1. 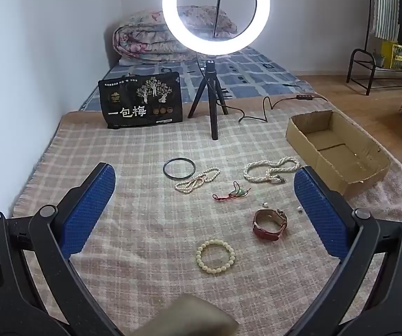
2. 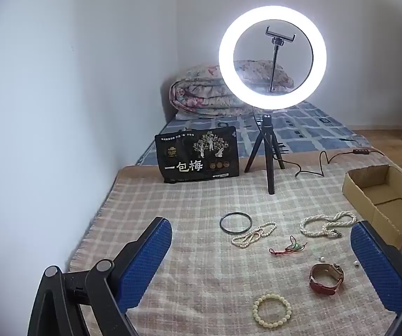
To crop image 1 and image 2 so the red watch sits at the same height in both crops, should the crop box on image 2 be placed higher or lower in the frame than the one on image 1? Lower
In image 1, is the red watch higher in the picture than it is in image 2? Yes
